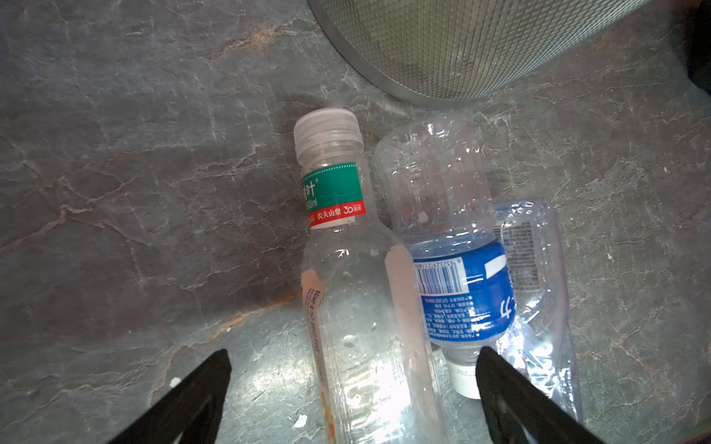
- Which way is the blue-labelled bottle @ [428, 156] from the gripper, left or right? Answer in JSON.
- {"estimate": "right"}
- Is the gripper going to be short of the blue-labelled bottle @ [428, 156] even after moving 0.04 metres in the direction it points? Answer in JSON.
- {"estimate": true}
